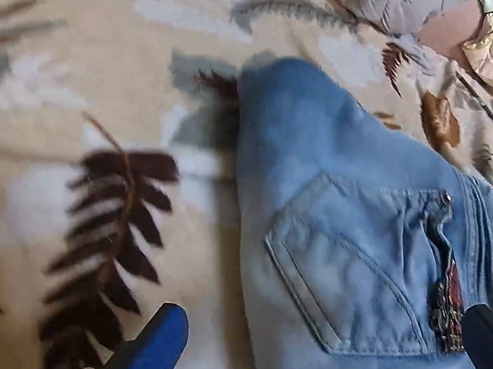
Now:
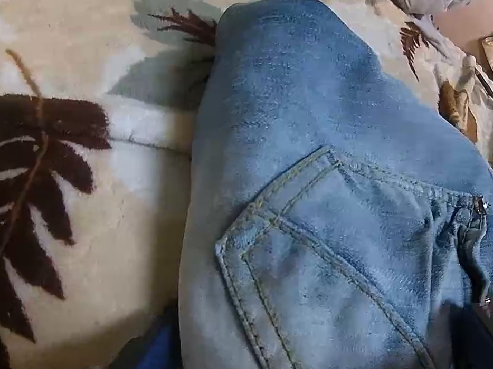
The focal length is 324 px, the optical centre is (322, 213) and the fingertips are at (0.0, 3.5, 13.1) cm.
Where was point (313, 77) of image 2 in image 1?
[311, 125]
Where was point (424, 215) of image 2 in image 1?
[397, 208]
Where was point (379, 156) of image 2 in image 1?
[363, 172]
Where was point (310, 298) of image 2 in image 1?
[324, 263]
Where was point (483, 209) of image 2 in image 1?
[448, 200]
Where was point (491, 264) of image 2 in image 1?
[459, 241]
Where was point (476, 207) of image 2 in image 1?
[441, 199]
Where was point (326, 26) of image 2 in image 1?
[315, 87]
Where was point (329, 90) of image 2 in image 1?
[323, 133]
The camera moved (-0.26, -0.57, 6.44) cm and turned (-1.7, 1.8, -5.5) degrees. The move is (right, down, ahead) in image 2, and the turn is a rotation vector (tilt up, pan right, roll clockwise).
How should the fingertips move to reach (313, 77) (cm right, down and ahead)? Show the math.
Match in image 1: (311, 125)
Lens distortion: too large to triangulate
Depth by eye ≈ 11.5 cm
Right of the camera ≈ -0.3 cm
Down from the camera ≈ -5.2 cm
From the fingertips = (right, down, depth) - fingertips = (-0.3, -5.2, 11.5) - (0.0, 3.5, 13.1) = (-0.3, -8.7, -1.6) cm
Between the fingers? no
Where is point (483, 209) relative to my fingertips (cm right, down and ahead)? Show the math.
Match in image 1: (448, 200)
Lens distortion: too large to triangulate
Depth by eye ≈ 15.4 cm
Right of the camera ≈ 8.4 cm
Down from the camera ≈ -0.2 cm
From the fingertips = (right, down, depth) - fingertips = (8.4, -0.2, 15.4) - (0.0, 3.5, 13.1) = (8.4, -3.7, 2.3) cm
Between the fingers? no
